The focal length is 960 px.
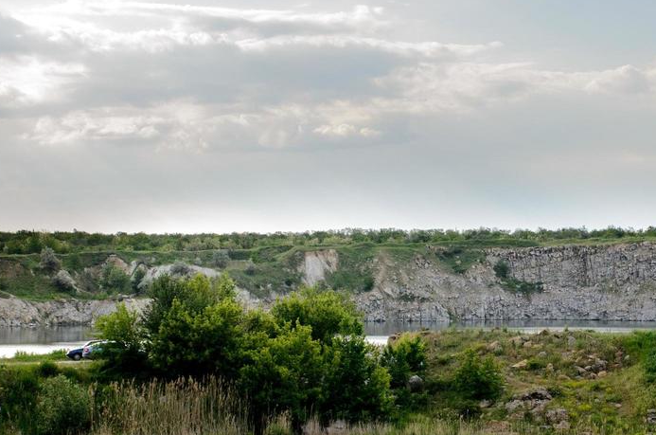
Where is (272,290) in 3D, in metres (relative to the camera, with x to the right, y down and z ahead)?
(-4.55, 6.12, 80.30)

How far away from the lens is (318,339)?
28645mm

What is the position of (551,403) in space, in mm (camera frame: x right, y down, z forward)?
(6551, 5465, 27347)

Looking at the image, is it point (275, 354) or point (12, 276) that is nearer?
point (275, 354)

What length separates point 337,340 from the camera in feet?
91.8

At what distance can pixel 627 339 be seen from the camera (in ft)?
99.0

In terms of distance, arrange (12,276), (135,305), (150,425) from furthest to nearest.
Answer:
(12,276) > (135,305) > (150,425)

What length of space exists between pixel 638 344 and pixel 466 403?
6.03 m

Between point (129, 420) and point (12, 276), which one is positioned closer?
point (129, 420)

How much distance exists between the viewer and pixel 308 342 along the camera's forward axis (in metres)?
27.2

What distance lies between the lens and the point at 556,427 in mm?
25883

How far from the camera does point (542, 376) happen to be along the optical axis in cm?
2947

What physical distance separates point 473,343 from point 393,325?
45556 mm

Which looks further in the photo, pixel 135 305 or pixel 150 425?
pixel 135 305

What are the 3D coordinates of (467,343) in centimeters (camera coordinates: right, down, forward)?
(484, 439, 3280)

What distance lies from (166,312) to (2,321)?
46.5 m

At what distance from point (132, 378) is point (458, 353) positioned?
1051 centimetres

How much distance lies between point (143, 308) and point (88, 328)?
39.5 meters

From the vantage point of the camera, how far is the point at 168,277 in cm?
3053

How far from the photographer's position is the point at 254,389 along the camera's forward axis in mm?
27283

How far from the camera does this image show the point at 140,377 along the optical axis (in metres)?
28.5

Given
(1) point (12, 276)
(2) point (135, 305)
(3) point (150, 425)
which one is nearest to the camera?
(3) point (150, 425)

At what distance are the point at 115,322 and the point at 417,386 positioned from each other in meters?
9.36
